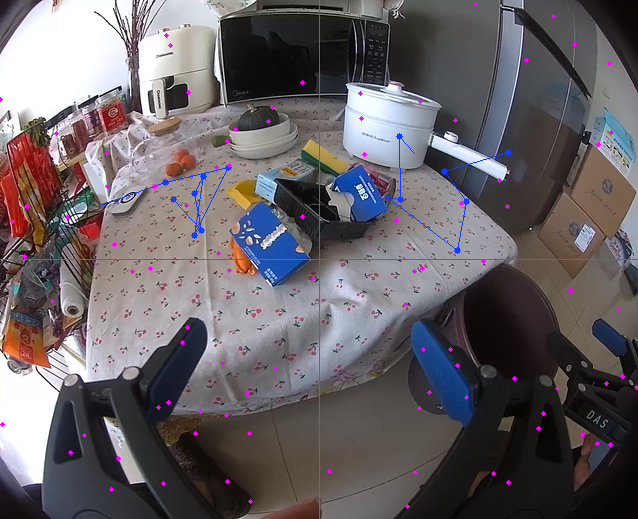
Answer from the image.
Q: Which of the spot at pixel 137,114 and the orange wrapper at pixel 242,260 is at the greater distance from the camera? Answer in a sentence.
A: Given the spot at pixel 137,114 and the orange wrapper at pixel 242,260, the farther one from the lens is the spot at pixel 137,114.
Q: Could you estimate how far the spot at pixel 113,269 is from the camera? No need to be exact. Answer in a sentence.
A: The distance from the camera to the spot at pixel 113,269 is 31 centimetres.
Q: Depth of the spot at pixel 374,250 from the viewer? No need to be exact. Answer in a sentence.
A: The spot at pixel 374,250 has a depth from the camera of 33 centimetres.
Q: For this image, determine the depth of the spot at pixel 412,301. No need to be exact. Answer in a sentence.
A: From the viewpoint of this photo, the spot at pixel 412,301 is 27 centimetres away.
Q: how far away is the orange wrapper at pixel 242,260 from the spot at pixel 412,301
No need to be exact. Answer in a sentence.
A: The spot at pixel 412,301 and the orange wrapper at pixel 242,260 sit about 22 centimetres from each other.
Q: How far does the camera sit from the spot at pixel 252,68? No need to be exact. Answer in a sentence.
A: The spot at pixel 252,68 is at a depth of 47 centimetres.
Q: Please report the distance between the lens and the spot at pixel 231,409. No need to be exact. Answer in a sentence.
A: Looking through the camera, the spot at pixel 231,409 is about 26 centimetres away.
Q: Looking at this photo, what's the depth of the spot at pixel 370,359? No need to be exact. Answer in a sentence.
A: The z-distance from the camera to the spot at pixel 370,359 is 34 centimetres.
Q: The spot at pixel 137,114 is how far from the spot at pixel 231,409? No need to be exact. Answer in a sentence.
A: The vector from the spot at pixel 231,409 to the spot at pixel 137,114 has a length of 82 centimetres.
